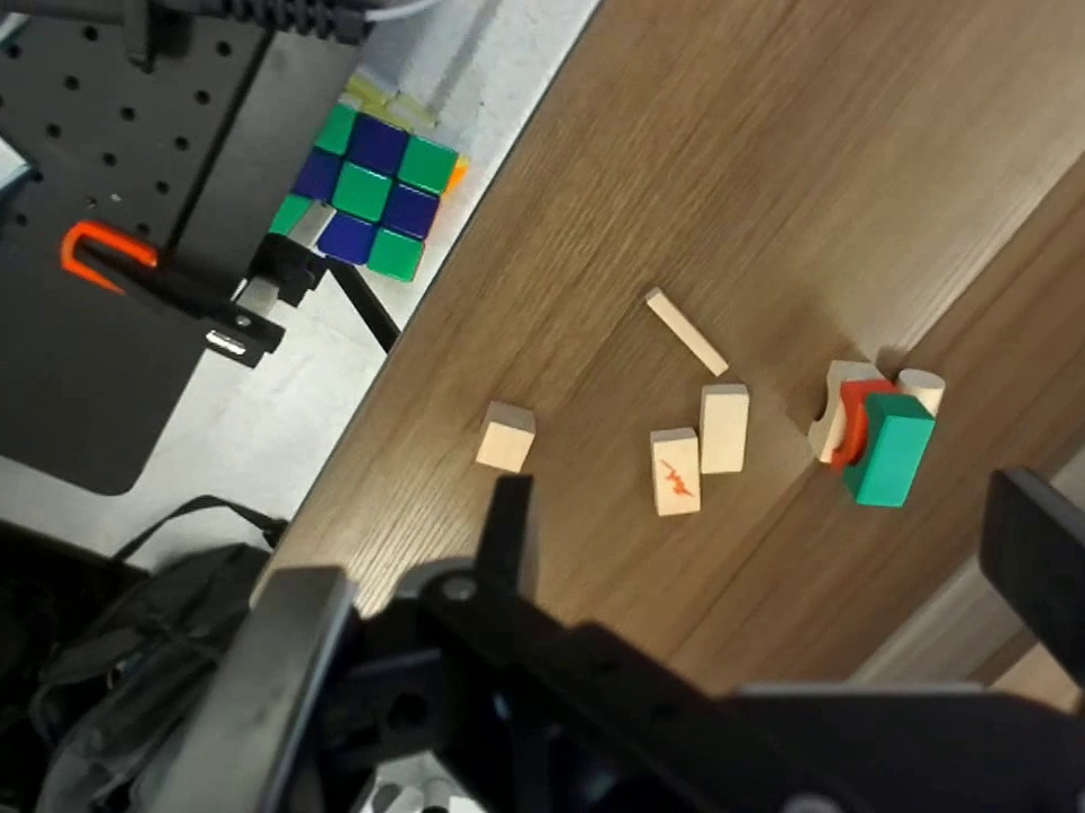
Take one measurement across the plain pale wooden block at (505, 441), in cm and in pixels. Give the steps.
Physical size ≈ 3.9 cm
Opposite edges: (498, 467), (515, 406)
Apparent size = sqrt((515 - 498)^2 + (467 - 406)^2) = 63 px
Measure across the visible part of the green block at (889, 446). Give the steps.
Physical size ≈ 6.7 cm
Opposite edges: (872, 505), (905, 395)
Apparent size = sqrt((905 - 872)^2 + (505 - 395)^2) = 115 px
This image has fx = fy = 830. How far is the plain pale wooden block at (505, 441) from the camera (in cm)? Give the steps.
Depth = focal length * physical size / apparent size = 830 * 3.9 / 63 = 51.4 cm
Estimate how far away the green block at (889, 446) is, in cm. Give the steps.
Depth = focal length * physical size / apparent size = 830 * 6.7 / 115 = 48.4 cm
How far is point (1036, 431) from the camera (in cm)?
59.3
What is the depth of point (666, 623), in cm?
64.9
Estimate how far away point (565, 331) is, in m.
0.510
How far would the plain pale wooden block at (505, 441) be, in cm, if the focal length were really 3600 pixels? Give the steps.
Depth = focal length * physical size / apparent size = 3600 * 3.9 / 63 = 222.9 cm
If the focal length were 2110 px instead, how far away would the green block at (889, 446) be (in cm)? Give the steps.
Depth = focal length * physical size / apparent size = 2110 * 6.7 / 115 = 122.9 cm
